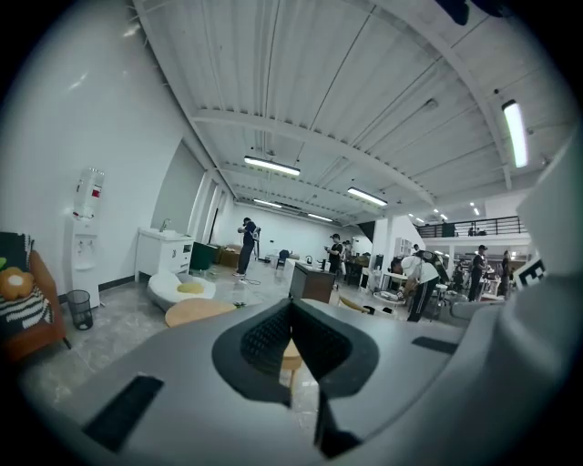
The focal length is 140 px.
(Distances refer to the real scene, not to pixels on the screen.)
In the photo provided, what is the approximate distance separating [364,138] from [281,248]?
13.397 feet

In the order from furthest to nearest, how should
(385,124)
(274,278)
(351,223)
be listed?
(351,223), (274,278), (385,124)

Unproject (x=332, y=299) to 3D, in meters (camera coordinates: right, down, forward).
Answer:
(0.996, 1.590, 2.970)

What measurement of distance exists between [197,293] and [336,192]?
13.483 ft

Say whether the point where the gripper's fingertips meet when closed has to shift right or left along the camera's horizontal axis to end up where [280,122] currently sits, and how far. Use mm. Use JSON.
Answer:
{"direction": "left", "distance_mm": 171}

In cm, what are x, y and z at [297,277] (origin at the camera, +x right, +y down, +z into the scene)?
(12.4, 81.4, 242.8)

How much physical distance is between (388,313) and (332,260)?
2.13 meters

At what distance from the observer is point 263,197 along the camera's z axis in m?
4.78

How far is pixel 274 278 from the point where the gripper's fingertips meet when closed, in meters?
4.05

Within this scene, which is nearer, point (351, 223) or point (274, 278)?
point (274, 278)

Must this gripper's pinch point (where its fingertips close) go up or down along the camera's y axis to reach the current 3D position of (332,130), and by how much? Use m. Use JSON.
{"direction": "up", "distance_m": 1.648}

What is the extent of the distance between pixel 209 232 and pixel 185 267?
89.10 inches

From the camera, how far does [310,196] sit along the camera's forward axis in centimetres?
457.5

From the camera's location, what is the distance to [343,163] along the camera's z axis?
2557mm

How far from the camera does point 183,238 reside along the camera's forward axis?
1988 millimetres

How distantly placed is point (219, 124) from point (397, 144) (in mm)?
3071

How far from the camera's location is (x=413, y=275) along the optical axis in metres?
1.72

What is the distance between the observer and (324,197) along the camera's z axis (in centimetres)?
442.9

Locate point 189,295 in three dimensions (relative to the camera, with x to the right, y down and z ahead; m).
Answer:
(-1.176, 0.737, 1.316)

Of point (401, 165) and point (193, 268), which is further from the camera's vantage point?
point (193, 268)

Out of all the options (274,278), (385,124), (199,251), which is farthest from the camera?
(274,278)

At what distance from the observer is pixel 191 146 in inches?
84.30

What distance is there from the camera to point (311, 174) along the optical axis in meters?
3.29

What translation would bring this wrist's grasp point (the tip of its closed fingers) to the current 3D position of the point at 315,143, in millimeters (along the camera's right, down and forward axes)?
(386, -1461, 1814)

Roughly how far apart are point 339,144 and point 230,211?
412.4cm

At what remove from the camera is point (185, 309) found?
754 millimetres

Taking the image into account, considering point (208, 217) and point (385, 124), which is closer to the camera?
point (385, 124)
